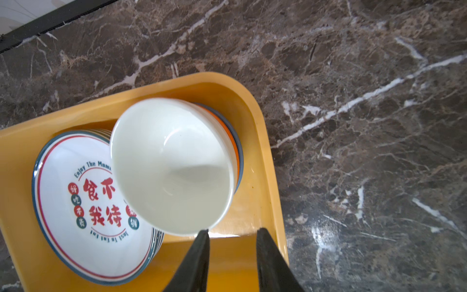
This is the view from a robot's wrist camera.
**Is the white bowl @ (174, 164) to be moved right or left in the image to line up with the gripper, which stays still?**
Right.

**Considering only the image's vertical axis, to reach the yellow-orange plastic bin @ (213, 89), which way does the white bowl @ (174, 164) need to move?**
Up.

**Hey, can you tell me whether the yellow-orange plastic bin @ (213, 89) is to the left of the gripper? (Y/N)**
Y.

